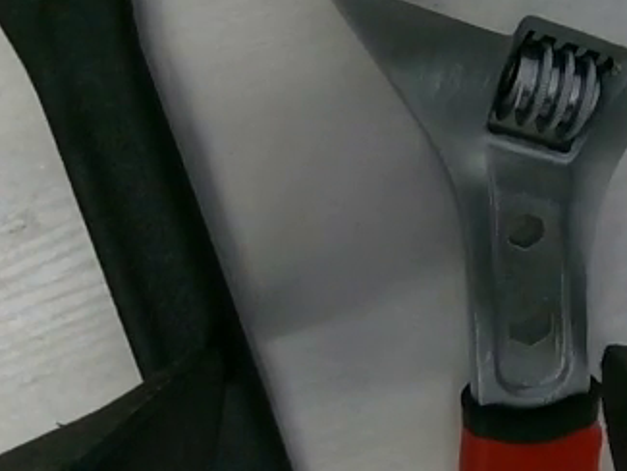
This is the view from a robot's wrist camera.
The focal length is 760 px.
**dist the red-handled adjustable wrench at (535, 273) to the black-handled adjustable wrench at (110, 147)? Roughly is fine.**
8 cm

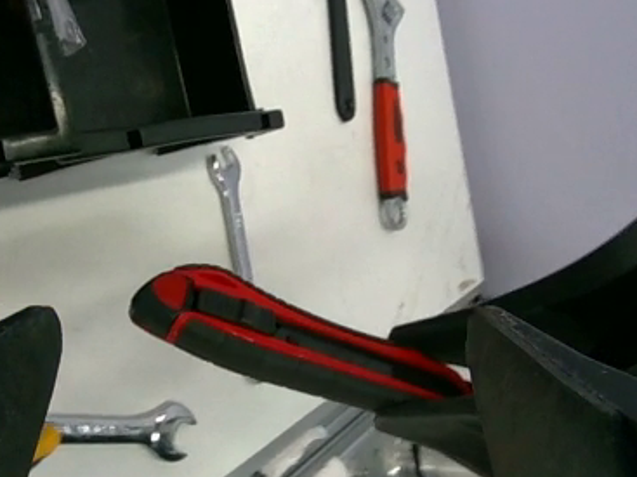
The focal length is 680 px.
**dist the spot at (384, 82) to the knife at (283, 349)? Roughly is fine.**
39 cm

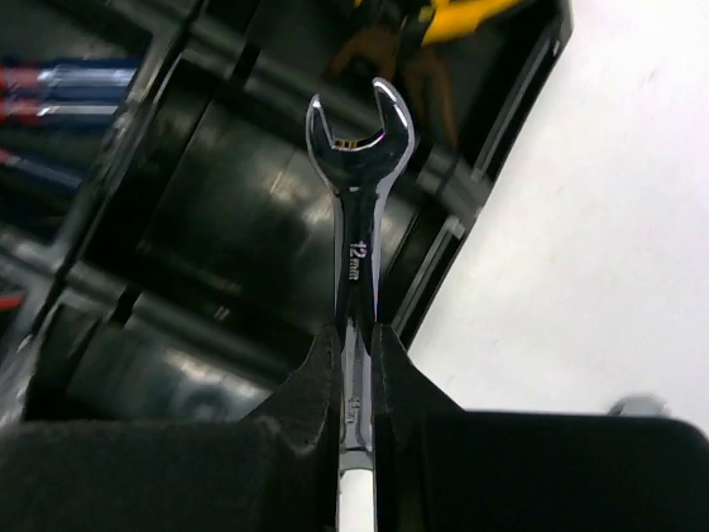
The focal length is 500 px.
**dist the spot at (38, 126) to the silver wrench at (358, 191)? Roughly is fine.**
23 cm

